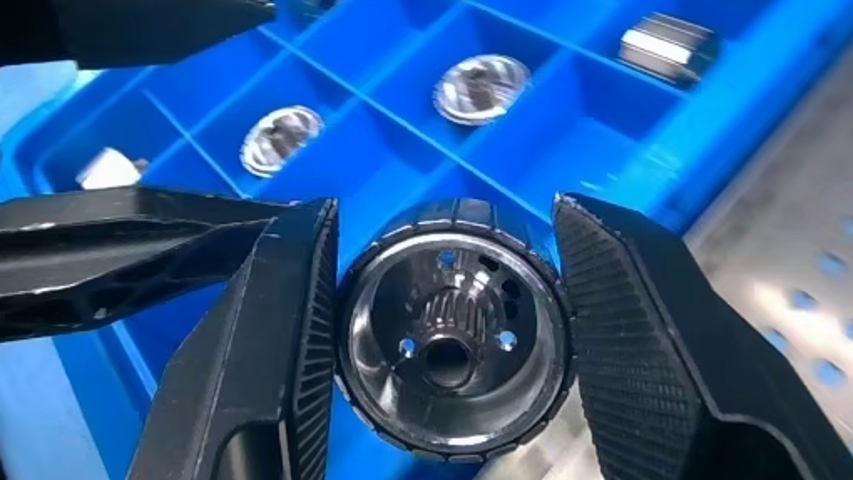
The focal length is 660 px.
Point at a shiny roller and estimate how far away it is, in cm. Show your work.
Pixel: (450, 328)
Edges: (365, 250), (542, 427)
Apparent size = sqrt((542 - 365)^2 + (427 - 250)^2) = 250 px
Real size: about 3.5 cm
Depth = focal length * real size / apparent size = 660 * 3.5 / 250 = 9.2 cm
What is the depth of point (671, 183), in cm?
15.5
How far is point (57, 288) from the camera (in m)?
0.101
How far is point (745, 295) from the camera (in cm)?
18.4
